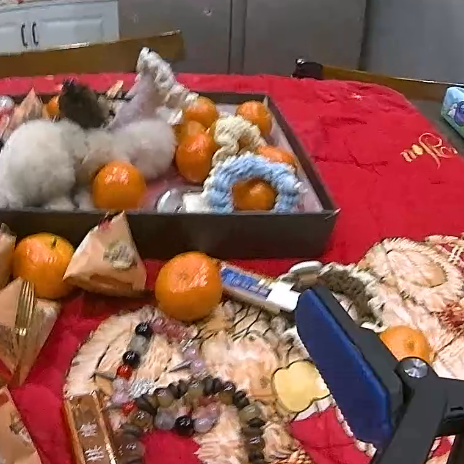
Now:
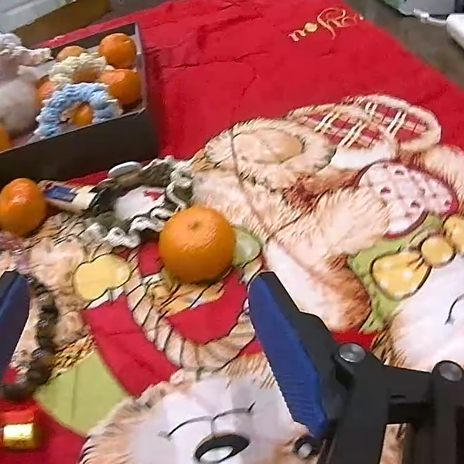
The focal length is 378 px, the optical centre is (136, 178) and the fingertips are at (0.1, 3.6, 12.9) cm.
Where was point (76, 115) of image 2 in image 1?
[245, 189]
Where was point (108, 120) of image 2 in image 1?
[302, 212]
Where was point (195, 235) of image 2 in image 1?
[412, 353]
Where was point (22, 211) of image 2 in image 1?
[199, 296]
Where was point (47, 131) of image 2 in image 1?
[219, 201]
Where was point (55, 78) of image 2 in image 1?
[223, 138]
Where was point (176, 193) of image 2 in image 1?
[380, 310]
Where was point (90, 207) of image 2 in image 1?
[293, 309]
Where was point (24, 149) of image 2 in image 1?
[191, 216]
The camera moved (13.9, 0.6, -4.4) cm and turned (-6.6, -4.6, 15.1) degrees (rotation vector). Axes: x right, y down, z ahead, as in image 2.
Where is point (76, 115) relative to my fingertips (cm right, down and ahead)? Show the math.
Match in image 1: (245, 189)
Lens distortion: small
Corrected for the turn = (245, 189) rotated by (6.6, 4.6, -15.1) degrees = (273, 112)
Parallax in x = 273 - 76 = 197 px
Pixels from centre = 273 - 136 = 137 px
Depth = (focal length * move right - pixels from centre * move ahead) / parallax = (378 * 13.9 - 137 * (-4.4)) / 197 = (5254.2 - (-602.8)) / 197 = 5857 / 197 = 29.7 cm
Right of the camera: about -4.8 cm
Down from the camera: about -5.1 cm
Offset = (right, down, depth) - fingertips = (-4.8, -5.1, 29.7) - (0.1, 3.6, 12.9) = (-4.9, -8.7, 16.8) cm
Between the fingers? no
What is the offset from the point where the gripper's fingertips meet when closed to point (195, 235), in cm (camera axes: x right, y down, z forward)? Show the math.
Match in image 1: (412, 353)
Lens distortion: too large to triangulate
Depth: about 17.6 cm
Right of the camera = (x - centre x) * depth / focal length = (195 - 136) * 17.6 / 378 = 2.7 cm
Down from the camera = (y - centre y) * depth / focal length = (235 - 178) * 17.6 / 378 = 2.7 cm
Offset = (right, down, depth) - fingertips = (2.7, 2.7, 17.6) - (0.1, 3.6, 12.9) = (2.6, -0.9, 4.7) cm
Between the fingers? no
